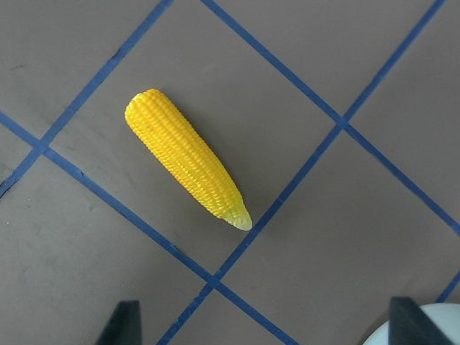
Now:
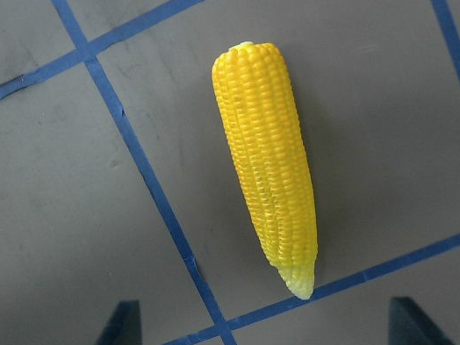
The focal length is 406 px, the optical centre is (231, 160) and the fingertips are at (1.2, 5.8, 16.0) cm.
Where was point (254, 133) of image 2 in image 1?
[167, 141]
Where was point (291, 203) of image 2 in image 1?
[208, 171]
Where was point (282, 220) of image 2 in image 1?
[209, 184]
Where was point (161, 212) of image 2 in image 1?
[136, 225]
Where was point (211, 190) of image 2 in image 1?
[160, 194]
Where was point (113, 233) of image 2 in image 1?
[112, 255]
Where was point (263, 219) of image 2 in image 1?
[198, 190]
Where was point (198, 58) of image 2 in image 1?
[114, 118]
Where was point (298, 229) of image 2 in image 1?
[220, 185]
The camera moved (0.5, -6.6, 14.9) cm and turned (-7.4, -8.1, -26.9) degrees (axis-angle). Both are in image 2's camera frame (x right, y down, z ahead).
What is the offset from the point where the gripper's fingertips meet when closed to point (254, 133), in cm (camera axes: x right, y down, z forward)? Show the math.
In image 1: (167, 141)
Lens distortion: small
Without the rotation = (167, 141) rotated by (7.4, 8.1, 26.9) degrees = (250, 76)
Parallax in y = 76 - 133 = -57 px
Pixels from centre = 76 - 160 = -84 px
Depth = (focal length · move down - pixels from centre · move ahead) / parallax = (406 · (-6.6) - (-84) · 14.9) / (-57) = (-2679.6 - (-1251.6)) / (-57) = -1428 / (-57) = 25.1 cm
Right of the camera = (x - centre x) · depth / focal length = (254 - 231) · 25.1 / 406 = 1.4 cm
Down from the camera = (y - centre y) · depth / focal length = (133 - 160) · 25.1 / 406 = -1.7 cm
Offset = (right, down, depth) - fingertips = (1.4, -1.7, 25.1) - (1.2, 5.8, 16.0) = (0.2, -7.5, 9.1) cm
Is that point where the fingertips would close? no
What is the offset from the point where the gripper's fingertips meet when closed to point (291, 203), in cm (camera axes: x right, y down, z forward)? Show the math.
In image 1: (208, 171)
Lens distortion: small
Without the rotation = (208, 171) rotated by (7.4, 8.1, 26.9) degrees = (273, 122)
Parallax in y = 122 - 203 = -81 px
Pixels from centre = 122 - 160 = -38 px
Depth = (focal length · move down - pixels from centre · move ahead) / parallax = (406 · (-6.6) - (-38) · 14.9) / (-81) = (-2679.6 - (-566.2)) / (-81) = -2113.4 / (-81) = 26.1 cm
Right of the camera = (x - centre x) · depth / focal length = (291 - 231) · 26.1 / 406 = 3.9 cm
Down from the camera = (y - centre y) · depth / focal length = (203 - 160) · 26.1 / 406 = 2.8 cm
Offset = (right, down, depth) - fingertips = (3.9, 2.8, 26.1) - (1.2, 5.8, 16.0) = (2.7, -3.0, 10.1) cm
Is that point where the fingertips would close? no
